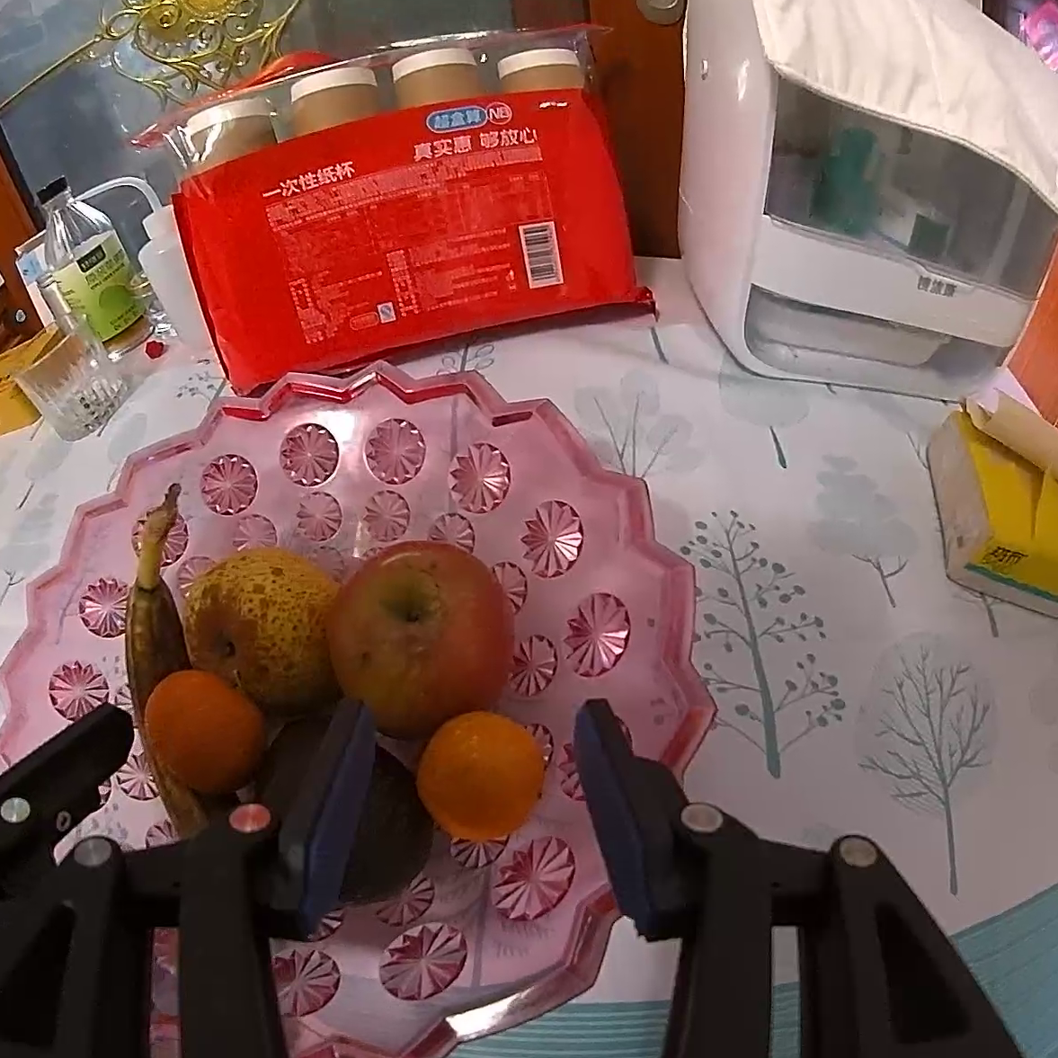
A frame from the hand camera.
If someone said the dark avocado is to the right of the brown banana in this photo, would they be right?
yes
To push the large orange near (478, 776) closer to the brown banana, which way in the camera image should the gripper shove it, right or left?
left
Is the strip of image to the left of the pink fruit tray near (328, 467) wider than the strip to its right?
no
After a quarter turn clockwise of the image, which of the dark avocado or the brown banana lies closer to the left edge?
the dark avocado
